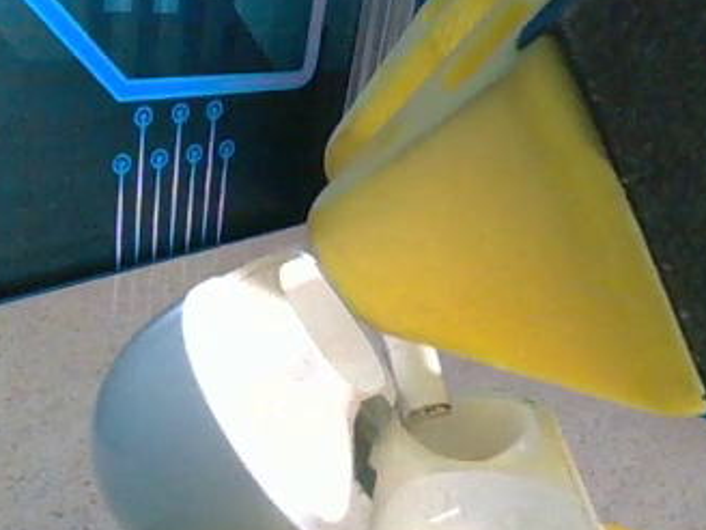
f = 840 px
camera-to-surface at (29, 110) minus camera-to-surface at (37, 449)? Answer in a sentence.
The surface at (29, 110) is more remote from the camera than the surface at (37, 449) by 4.9 in.
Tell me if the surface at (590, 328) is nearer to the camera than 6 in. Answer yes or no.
Yes.
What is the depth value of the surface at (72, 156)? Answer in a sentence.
The depth of the surface at (72, 156) is 26.9 in.
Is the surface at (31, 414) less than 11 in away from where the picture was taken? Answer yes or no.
No.
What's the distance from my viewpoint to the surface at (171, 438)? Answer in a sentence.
Measured from the camera, the surface at (171, 438) is 2.0 in away.
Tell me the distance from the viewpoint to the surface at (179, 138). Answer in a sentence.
In this image, the depth of the surface at (179, 138) is roughly 29.6 in.
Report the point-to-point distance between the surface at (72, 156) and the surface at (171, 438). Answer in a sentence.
The estimated distance from the surface at (171, 438) to the surface at (72, 156) is 26.4 in.
